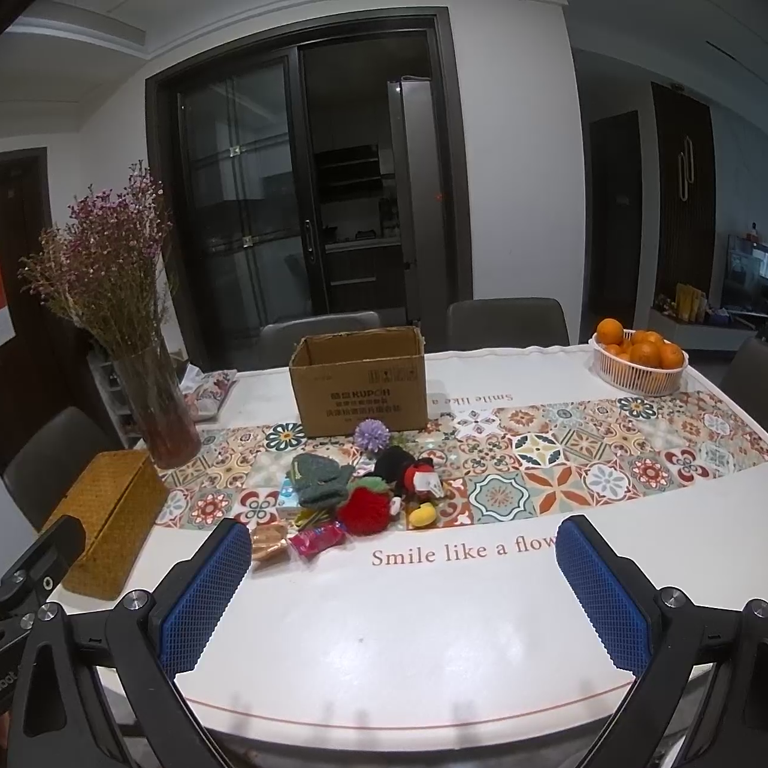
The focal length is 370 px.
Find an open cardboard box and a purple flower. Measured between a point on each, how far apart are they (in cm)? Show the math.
Open cardboard box: pixel (360, 380), depth ~ 62.1 cm
Purple flower: pixel (368, 434), depth ~ 59.9 cm
Offset across the image ~ 9.0 cm
Depth offset = 62.1 - 59.9 = 2.2 cm
Distance = sqrt(offset across the image**2 + depth offset**2) = sqrt(9.0**2 + 2.2**2) = 9.3 cm
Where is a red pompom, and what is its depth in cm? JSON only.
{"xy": [363, 510], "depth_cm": 47.1}
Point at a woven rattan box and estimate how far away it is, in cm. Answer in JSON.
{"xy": [108, 523], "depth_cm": 39.2}
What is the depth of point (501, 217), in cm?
149.2
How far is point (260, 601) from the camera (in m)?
0.39
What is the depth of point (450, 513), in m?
0.50
